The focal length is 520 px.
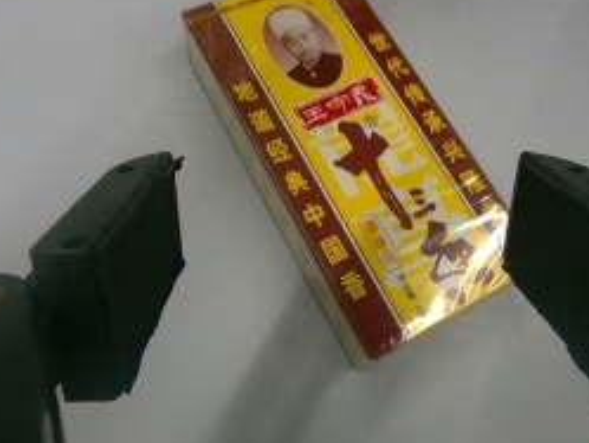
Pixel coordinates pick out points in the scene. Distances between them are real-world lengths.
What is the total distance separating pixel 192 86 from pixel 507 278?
0.390 ft

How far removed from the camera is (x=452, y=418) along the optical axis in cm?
14.8

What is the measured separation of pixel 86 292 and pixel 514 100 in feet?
0.563

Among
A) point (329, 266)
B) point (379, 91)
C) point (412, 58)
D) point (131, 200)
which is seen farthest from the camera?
point (412, 58)

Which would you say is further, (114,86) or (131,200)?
(114,86)

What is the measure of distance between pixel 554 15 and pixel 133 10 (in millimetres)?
169

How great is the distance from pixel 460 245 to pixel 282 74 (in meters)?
0.073

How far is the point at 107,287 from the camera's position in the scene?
0.248 feet

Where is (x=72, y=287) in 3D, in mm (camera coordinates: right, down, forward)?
(-32, 9, 74)

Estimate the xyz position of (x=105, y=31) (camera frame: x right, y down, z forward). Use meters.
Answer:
(-0.067, -0.067, 0.182)

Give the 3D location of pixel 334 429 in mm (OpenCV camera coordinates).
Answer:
(11, 58, 144)

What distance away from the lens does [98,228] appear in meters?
0.078

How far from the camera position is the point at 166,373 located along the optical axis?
144 mm

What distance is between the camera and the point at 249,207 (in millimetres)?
164

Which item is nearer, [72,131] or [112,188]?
[112,188]

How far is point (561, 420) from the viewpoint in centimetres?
15.1

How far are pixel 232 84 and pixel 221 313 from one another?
68 millimetres

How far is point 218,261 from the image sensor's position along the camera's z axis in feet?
0.515

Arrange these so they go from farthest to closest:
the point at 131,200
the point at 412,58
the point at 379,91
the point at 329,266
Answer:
the point at 412,58 → the point at 379,91 → the point at 329,266 → the point at 131,200

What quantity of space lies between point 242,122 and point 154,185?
6.0cm

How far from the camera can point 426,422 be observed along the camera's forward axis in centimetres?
14.7

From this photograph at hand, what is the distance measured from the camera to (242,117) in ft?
0.489
